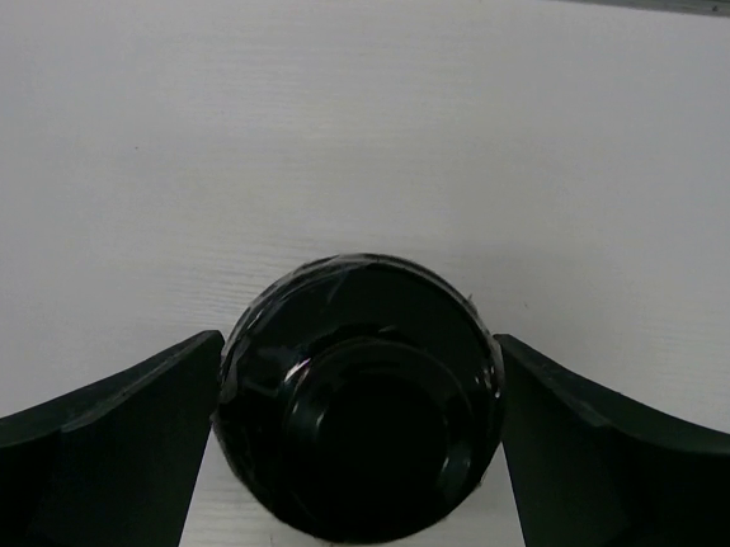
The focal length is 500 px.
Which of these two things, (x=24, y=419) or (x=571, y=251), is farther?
(x=571, y=251)

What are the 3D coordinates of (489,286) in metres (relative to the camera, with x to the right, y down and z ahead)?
(0.051, 0.005, 0.201)

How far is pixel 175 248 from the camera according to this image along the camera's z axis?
20.0cm

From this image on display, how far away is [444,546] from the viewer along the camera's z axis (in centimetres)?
19.1

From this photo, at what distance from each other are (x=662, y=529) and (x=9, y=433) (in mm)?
92

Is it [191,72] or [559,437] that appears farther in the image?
[191,72]

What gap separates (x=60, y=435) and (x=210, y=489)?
0.132 meters

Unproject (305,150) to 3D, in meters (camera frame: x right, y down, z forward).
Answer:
(-0.024, -0.050, 0.205)

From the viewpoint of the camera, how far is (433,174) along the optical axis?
0.671 ft

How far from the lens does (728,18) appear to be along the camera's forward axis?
0.700 ft

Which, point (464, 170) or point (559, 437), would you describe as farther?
point (464, 170)

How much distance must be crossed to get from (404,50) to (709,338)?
0.572 ft

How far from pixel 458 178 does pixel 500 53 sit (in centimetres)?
5.7

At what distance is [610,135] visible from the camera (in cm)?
20.7

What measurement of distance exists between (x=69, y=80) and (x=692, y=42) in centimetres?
26.4

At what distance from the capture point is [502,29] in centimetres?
21.1

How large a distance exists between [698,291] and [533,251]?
7.2 cm

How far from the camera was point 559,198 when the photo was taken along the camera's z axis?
8.04 inches

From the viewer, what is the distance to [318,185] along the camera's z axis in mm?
203

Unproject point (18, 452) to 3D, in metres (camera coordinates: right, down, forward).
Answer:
(-0.046, 0.024, 0.066)

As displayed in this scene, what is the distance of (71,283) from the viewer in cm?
19.8
